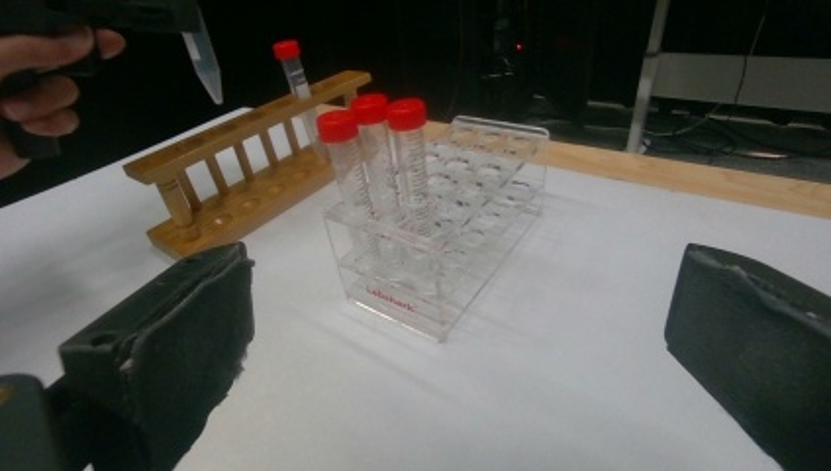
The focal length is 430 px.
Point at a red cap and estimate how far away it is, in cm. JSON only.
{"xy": [404, 110], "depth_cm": 22.0}
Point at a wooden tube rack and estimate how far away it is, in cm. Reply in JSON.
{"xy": [212, 220], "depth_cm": 36.9}
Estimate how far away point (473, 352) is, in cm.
24.8
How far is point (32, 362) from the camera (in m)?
0.278
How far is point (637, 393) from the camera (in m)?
0.215
